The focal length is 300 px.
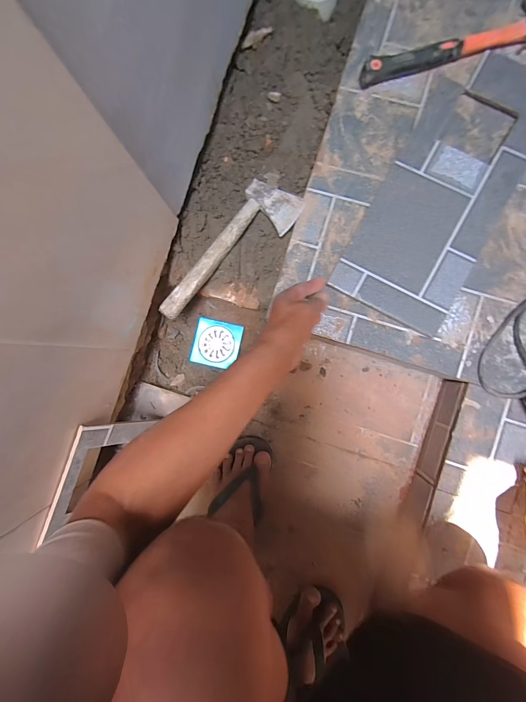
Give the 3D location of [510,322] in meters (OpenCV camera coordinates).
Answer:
(0.429, -0.049, 0.514)

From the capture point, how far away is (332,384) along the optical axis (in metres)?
0.618

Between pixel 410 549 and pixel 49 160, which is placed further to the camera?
pixel 410 549

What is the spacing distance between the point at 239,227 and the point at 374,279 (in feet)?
0.869

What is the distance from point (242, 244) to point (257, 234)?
1.35 inches

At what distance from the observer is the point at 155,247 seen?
50.7 centimetres

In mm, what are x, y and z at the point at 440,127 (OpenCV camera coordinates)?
(318, -401, 532)

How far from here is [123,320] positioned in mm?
477

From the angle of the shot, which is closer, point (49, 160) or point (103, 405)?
point (49, 160)

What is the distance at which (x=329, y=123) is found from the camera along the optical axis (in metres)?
0.559

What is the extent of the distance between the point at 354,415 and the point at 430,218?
1.287ft

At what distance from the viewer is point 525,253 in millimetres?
520

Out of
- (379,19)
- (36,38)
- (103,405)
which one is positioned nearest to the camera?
(36,38)

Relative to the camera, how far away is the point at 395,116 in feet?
1.788

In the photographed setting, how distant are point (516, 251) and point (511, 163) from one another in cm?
15.1

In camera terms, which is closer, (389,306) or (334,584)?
(389,306)

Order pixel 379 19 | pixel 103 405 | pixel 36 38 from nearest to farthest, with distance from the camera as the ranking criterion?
pixel 36 38 < pixel 103 405 < pixel 379 19

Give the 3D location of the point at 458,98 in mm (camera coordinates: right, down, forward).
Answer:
(353, -455, 535)

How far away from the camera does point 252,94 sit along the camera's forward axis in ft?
1.935

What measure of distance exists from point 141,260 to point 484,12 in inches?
30.42

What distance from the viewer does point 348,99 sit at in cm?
55.6

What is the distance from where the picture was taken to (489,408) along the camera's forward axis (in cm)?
51.6

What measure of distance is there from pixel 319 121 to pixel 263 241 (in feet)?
0.849
